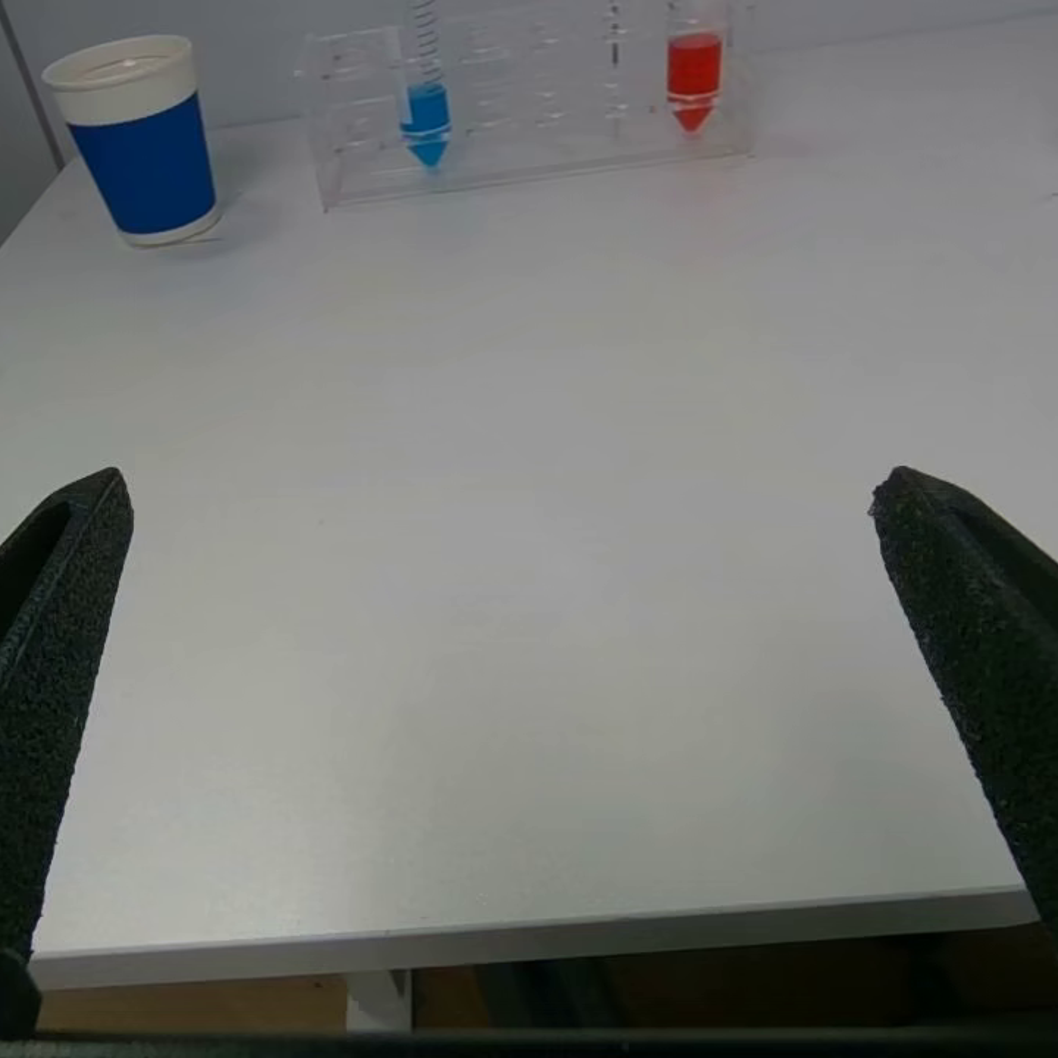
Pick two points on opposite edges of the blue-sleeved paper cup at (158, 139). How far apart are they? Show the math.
Actual size ~ 6.5 cm
Edge pixels: (83, 154), (204, 130)
Apparent size = sqrt((204 - 83)**2 + (154 - 130)**2) = 123 px
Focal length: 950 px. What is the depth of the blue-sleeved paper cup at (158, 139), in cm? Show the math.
Distance = focal length * actual size / apparent size = 950 * 6.5 / 123 = 50.2 cm
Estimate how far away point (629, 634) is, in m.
0.271
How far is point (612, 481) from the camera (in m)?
0.320
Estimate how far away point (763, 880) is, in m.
0.211
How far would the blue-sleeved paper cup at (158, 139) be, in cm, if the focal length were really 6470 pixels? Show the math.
Distance = focal length * actual size / apparent size = 6470 * 6.5 / 123 = 341.9 cm
